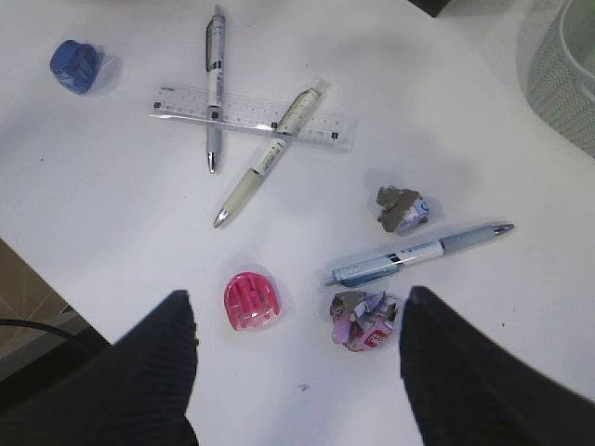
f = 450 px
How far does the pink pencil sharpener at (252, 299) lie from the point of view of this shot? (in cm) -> The depth is 33.6 centimetres.
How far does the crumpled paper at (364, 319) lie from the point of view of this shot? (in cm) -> The depth is 32.2 centimetres.
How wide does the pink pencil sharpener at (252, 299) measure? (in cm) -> I'd say 3.9 centimetres.
